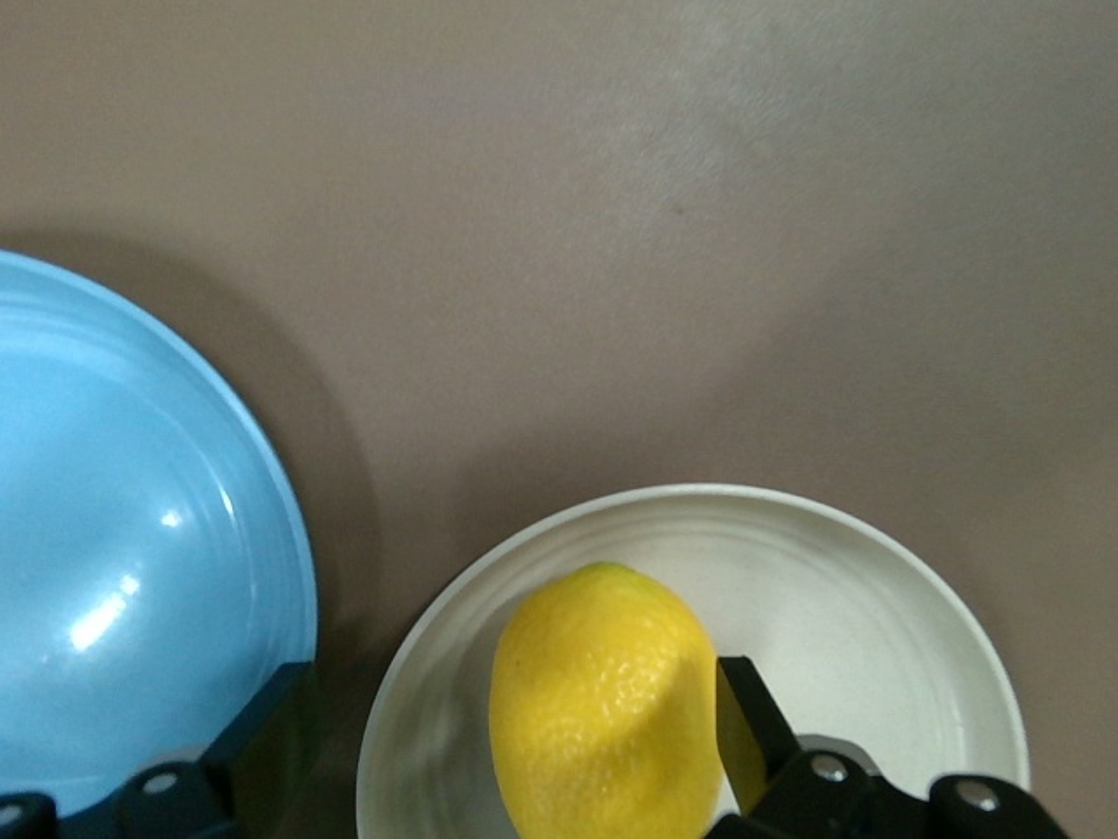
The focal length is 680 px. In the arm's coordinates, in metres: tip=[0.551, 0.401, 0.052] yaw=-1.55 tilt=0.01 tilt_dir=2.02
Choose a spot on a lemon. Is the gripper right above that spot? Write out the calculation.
Lemon: at (603, 708)
Spot straight below the gripper: (518, 668)
Offset right in the picture ~ 0.020 m
Offset up in the picture ~ -0.005 m
Picture right, in the arm's axes = (cos(yaw), sin(yaw)) = (cos(-1.55), sin(-1.55)) = (0.021, -1.000)
Picture up, in the arm's axes = (-sin(yaw), cos(yaw)) = (1.000, 0.021)
Move = offset right * picture right + offset up * picture up = 0.020 * (0.021, -1.000) + (-0.005) * (1.000, 0.021) = (-0.005, -0.020) m
New position = tip + move = (0.551, 0.401) + (-0.005, -0.020) = (0.546, 0.381) m
Distance to move = sqrt((-0.005)**2 + (-0.020)**2) = 0.021 m
Lined up (within 0.02 m)? 0.021 >= 0.02, so no
